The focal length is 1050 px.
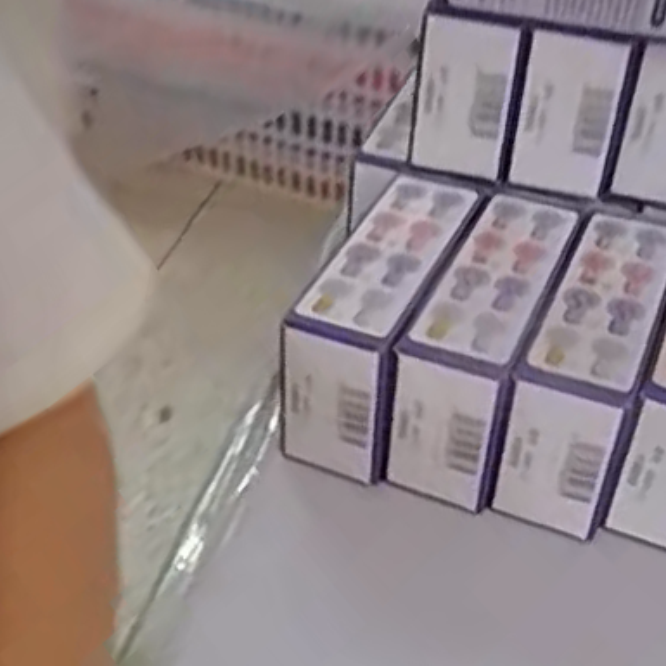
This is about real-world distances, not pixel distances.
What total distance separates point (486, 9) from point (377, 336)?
154mm

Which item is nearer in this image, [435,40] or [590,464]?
[590,464]

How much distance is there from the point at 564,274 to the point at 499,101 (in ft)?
0.29

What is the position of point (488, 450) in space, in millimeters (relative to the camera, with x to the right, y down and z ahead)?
(64, 48, 430)

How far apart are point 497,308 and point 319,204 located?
1.60 metres

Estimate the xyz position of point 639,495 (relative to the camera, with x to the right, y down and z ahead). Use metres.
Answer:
(0.125, 0.067, 0.431)

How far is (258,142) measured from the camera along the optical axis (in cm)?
203.9

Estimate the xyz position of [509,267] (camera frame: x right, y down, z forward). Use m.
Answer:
(0.075, -0.028, 0.454)

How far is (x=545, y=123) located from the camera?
19.28 inches

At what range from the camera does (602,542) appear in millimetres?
452

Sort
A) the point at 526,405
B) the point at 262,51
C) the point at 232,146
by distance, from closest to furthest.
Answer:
the point at 526,405
the point at 262,51
the point at 232,146

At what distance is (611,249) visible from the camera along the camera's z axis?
0.48 m

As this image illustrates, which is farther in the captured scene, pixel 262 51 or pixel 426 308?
pixel 262 51

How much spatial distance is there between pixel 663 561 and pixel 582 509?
45 millimetres

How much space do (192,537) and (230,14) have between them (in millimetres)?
1585

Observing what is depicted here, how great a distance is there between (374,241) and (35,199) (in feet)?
0.67

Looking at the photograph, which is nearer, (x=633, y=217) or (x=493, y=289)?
(x=493, y=289)

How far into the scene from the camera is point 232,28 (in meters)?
1.87

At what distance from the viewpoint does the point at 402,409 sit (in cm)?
43.2

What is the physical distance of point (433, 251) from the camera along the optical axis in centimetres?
46.1

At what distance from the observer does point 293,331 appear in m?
0.42

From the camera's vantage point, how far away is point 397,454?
1.478 ft

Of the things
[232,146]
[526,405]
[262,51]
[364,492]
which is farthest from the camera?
[232,146]
